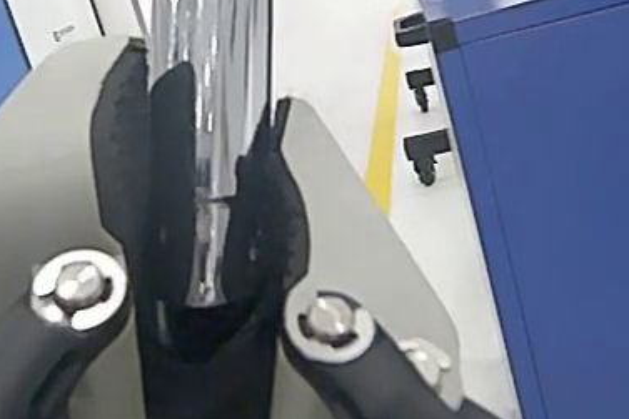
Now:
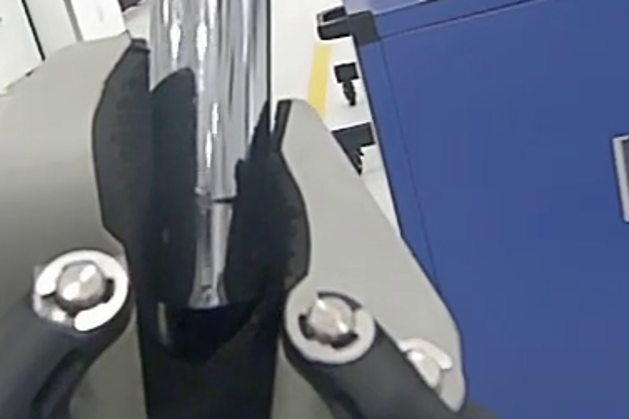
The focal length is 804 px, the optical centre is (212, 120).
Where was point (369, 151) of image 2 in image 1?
[443, 158]
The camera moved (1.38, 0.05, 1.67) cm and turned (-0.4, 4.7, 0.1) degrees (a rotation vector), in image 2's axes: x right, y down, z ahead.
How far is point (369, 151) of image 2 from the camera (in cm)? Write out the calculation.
Same point in image 1: (443, 158)
Lens distortion: small
Without the rotation = (443, 158) rotated by (0.4, -4.7, -0.1) degrees = (373, 151)
Parallax in x = 373 − 369 = 4 px, too small to triangulate
Depth ≈ 276.1 cm
